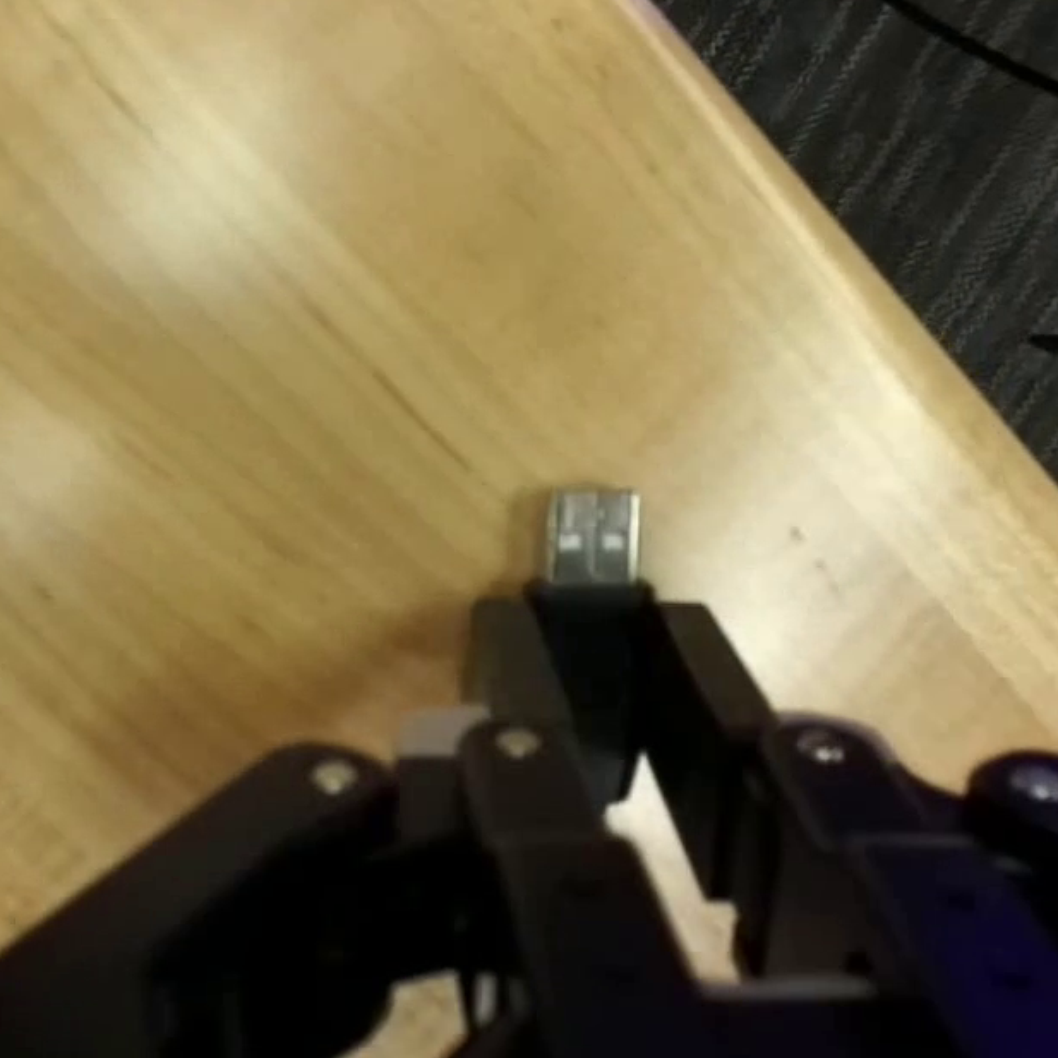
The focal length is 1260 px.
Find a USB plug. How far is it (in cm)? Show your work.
Location: (594, 541)
Endpoints: (588, 584), (591, 487)
Size in the image = sqrt((591 - 588)^2 + (584 - 487)^2) = 97 px
Real size ≈ 1.3 cm
Depth = focal length * real size / size in the image = 1260 * 1.3 / 97 = 16.9 cm
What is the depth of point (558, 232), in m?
0.17
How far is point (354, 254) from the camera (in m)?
0.16
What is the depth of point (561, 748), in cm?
12.6
